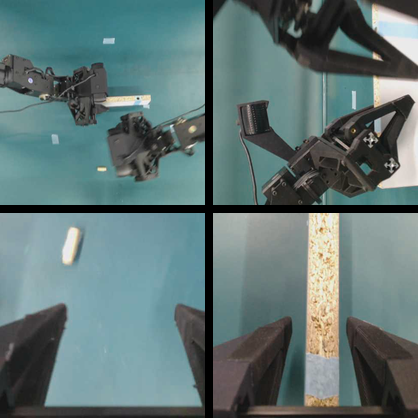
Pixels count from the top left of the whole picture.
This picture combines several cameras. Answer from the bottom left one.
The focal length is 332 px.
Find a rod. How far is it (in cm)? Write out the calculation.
Pixel: (71, 246)
Opposite edges: (65, 264), (76, 228)
Span in the image = sqrt((76 - 65)^2 + (264 - 228)^2) = 38 px
True span ≈ 2.9 cm
Depth = focal length * true span / span in the image = 332 * 2.9 / 38 = 25.3 cm
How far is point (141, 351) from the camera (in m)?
0.261
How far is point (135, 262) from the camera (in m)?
0.263
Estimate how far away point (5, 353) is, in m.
0.093
